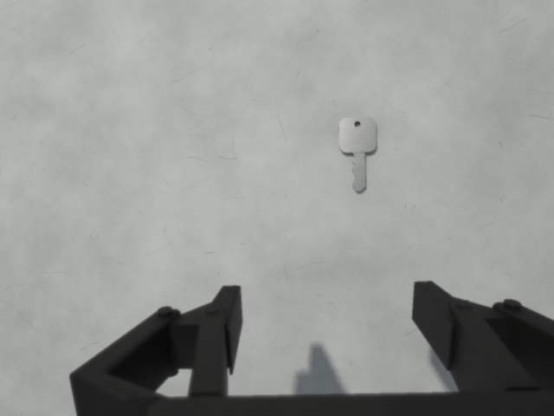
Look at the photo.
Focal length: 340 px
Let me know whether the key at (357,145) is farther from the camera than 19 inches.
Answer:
nope
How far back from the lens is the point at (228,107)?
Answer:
about 9.4 inches
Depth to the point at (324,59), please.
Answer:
about 9.1 inches
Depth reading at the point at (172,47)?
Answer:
about 9.7 inches
